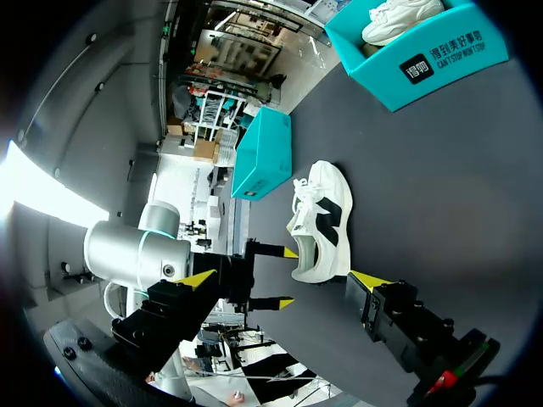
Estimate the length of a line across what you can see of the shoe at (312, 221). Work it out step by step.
Actual size: about 12.4 cm
Edges: (290, 221), (346, 223)
Size in pixels = sqrt((346 - 290)^2 + (223 - 221)^2) = 56 px
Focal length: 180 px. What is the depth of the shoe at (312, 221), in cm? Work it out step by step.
Distance = focal length * actual size / size in pixels = 180 * 12.4 / 56 = 39.9 cm
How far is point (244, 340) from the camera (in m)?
3.205
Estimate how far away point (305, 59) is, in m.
2.333
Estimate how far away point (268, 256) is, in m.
0.736
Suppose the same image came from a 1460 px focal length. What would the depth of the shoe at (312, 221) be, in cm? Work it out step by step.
Distance = focal length * actual size / size in pixels = 1460 * 12.4 / 56 = 323.3 cm
